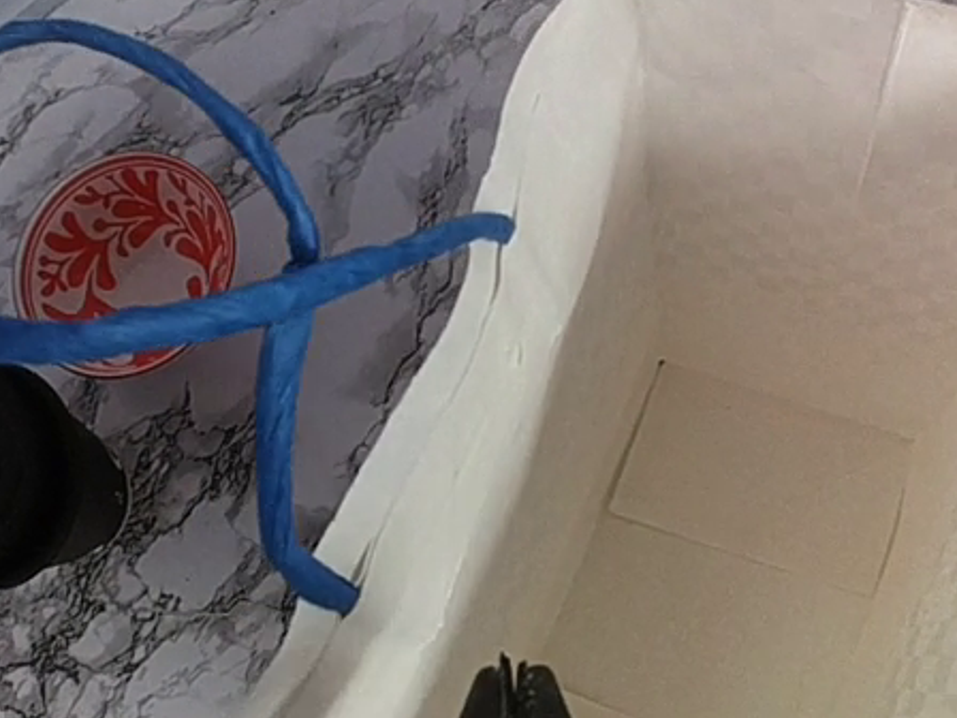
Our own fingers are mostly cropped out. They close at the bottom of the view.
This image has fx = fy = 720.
1. Work out how the tool tip must move in its own frame to touch the bag at 864,201.
Right 0.126 m; up 0.028 m; forward 0.171 m.
